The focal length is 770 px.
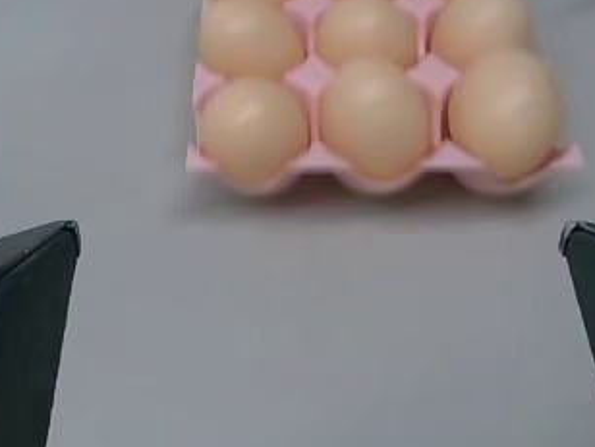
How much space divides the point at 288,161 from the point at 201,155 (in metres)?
0.029

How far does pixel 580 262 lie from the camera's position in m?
0.105

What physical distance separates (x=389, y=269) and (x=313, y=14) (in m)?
0.109

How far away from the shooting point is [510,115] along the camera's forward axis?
26.0 cm

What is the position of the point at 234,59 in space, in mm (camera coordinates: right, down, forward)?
(-23, -61, 279)

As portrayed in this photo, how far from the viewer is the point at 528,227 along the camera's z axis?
10.66 inches

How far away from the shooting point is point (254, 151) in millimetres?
250

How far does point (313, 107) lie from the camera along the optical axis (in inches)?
10.42

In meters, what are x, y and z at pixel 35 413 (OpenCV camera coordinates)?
(-0.029, 0.021, 0.081)

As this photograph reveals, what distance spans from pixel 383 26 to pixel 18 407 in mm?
232

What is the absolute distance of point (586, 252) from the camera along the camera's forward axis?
4.06 inches

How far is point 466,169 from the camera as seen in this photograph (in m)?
0.261

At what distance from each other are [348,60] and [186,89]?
3.30 inches

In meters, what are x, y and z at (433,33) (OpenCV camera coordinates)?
(0.052, -0.073, 0.296)

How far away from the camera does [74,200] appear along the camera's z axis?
10.85 inches

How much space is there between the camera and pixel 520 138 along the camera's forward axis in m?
0.258
